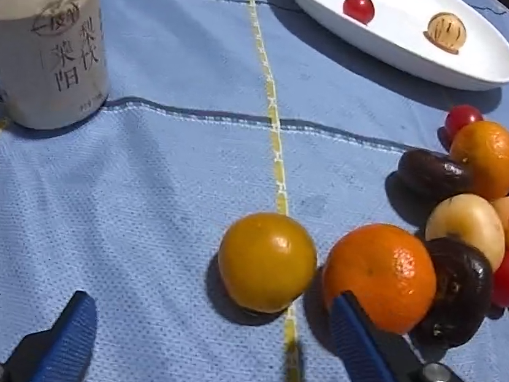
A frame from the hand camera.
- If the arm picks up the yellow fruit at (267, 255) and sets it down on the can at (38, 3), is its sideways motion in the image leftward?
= yes
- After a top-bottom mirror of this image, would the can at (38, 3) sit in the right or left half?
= left
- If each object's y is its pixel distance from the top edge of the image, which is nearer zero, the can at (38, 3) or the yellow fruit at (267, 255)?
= the can
